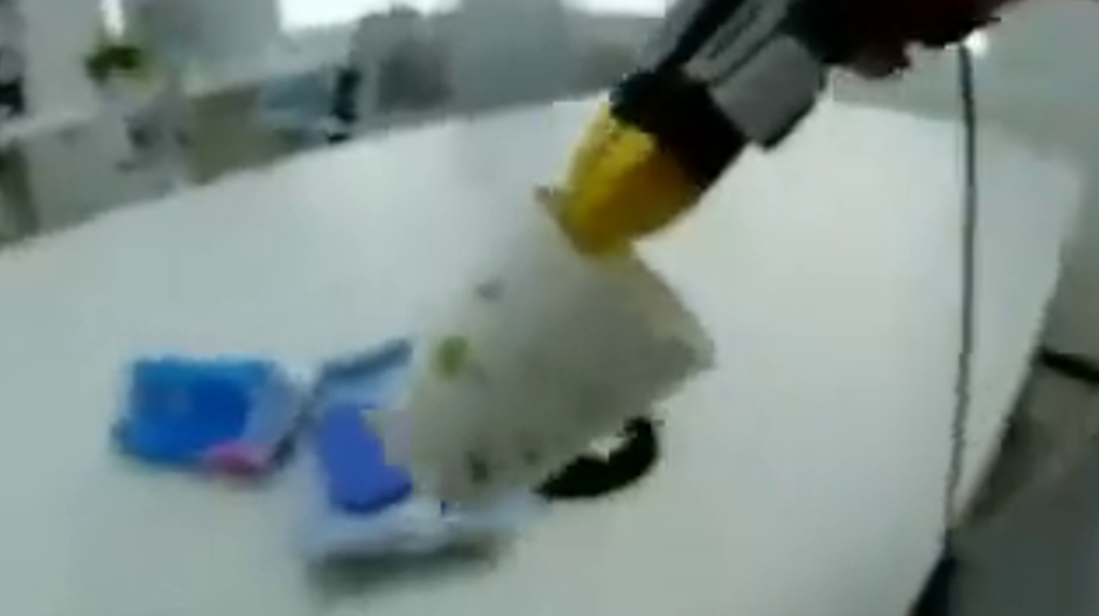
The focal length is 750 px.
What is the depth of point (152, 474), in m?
0.45
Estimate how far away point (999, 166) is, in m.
1.13
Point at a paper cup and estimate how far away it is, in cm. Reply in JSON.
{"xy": [561, 341], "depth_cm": 18.0}
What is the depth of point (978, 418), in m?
0.44
